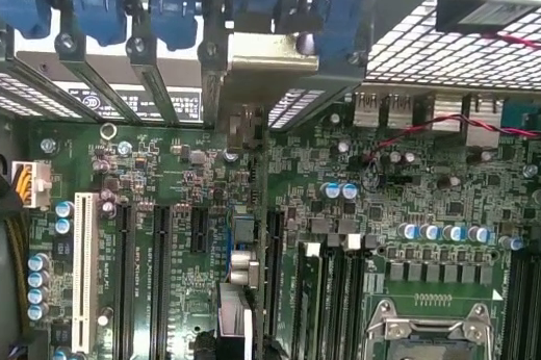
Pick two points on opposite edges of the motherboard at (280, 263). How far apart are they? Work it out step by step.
Physical span ≈ 27.5 cm
Endpoints: (31, 247), (509, 279)
Span in the image = √((509 - 31)² + (279 - 247)²) = 479 px
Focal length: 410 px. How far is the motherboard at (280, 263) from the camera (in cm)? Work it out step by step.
Distance from the camera = focal length × physical span / span in the image = 410 × 27.5 / 479 = 23.5 cm
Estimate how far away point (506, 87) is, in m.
0.190
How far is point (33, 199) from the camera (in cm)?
20.3
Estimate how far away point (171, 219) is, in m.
0.227
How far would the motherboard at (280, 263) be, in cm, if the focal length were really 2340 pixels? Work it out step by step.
Distance from the camera = focal length × physical span / span in the image = 2340 × 27.5 / 479 = 134.3 cm
